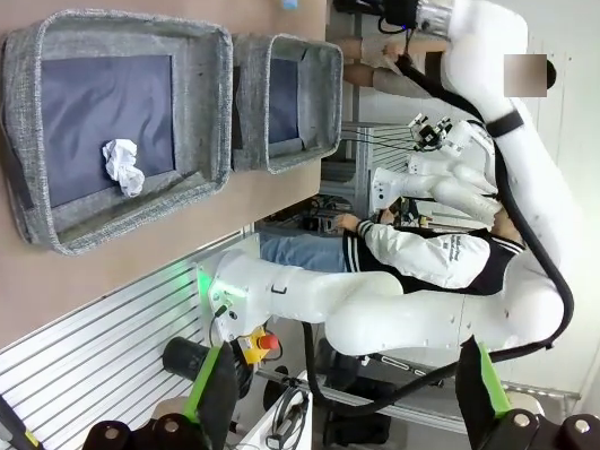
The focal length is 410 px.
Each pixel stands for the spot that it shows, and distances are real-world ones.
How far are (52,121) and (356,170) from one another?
1623 mm

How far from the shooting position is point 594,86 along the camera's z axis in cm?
247.4

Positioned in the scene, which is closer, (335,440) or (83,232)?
(83,232)

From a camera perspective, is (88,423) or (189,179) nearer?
(189,179)

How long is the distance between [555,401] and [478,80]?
4.065 metres

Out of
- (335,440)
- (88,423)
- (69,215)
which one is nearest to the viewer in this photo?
(69,215)

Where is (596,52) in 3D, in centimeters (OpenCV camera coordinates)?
(226.1, -138.4, 238.2)

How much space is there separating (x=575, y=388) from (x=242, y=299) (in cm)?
397.7

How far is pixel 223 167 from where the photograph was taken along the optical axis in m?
0.547

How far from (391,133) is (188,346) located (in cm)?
147.4

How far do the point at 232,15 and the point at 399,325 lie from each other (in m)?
0.600

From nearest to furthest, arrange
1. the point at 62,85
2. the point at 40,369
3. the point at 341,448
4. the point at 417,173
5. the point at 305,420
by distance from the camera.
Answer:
1. the point at 62,85
2. the point at 40,369
3. the point at 305,420
4. the point at 417,173
5. the point at 341,448

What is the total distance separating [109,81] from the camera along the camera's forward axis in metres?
0.422

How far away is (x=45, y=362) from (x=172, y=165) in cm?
36.5

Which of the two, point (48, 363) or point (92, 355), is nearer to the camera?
point (48, 363)

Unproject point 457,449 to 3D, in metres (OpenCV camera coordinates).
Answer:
(1.273, 1.834, 2.833)

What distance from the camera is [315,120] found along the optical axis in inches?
33.81

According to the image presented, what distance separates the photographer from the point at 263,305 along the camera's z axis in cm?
86.0

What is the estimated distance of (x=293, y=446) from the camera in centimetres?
114.1

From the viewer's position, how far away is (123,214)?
432 millimetres

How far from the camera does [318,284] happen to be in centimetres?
82.6

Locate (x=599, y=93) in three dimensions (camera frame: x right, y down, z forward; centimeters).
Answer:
(230.9, -107.0, 247.4)

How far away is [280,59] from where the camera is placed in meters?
0.742
